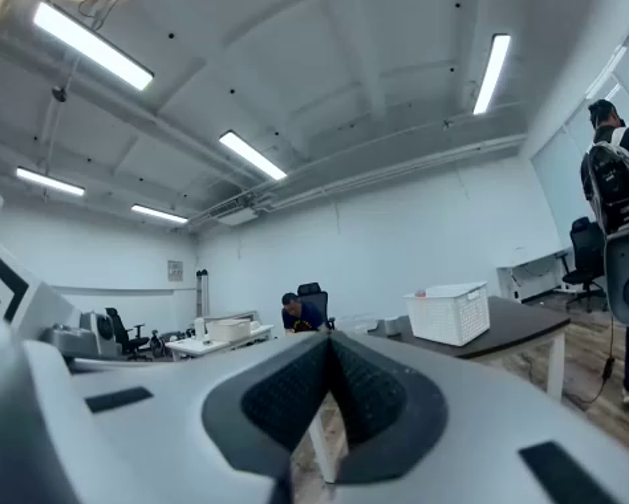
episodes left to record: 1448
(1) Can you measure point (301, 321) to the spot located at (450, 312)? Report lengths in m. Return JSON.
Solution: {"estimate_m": 1.74}
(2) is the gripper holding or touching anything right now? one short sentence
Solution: No, the gripper doesn't appear to be holding or touching anything.
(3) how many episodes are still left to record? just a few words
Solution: 1448 episodes left
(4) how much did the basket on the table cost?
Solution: can't tell from the photo
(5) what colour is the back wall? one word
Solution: white
